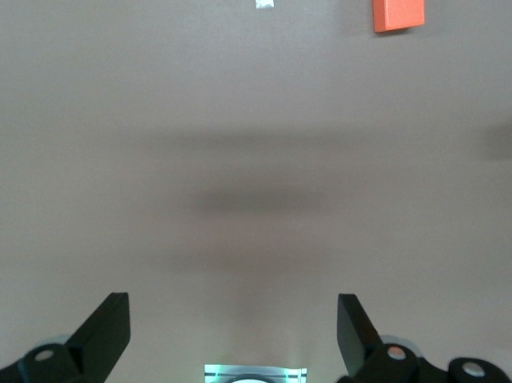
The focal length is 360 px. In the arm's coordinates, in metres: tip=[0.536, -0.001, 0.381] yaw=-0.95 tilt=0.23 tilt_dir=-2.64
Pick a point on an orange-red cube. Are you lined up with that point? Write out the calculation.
Orange-red cube: at (398, 5)
Going straight down, the gripper lands at: (255, 127)
Offset right in the picture ≈ 0.183 m
Offset up in the picture ≈ 0.163 m
Picture right, in the arm's axes = (cos(yaw), sin(yaw)) = (cos(-0.95), sin(-0.95)) = (0.582, -0.813)
Picture up, in the arm's axes = (-sin(yaw), cos(yaw)) = (0.813, 0.582)
Move = offset right × picture right + offset up × picture up = 0.183 × (0.582, -0.813) + 0.163 × (0.813, 0.582) = (0.239, -0.054) m
Goal = tip + move = (0.536, -0.001) + (0.239, -0.054) = (0.775, -0.055) m
Distance to move = √(0.239² + (-0.054)²) = 0.245 m
Lined up (within 0.02 m)? 0.245 ≥ 0.02, so no
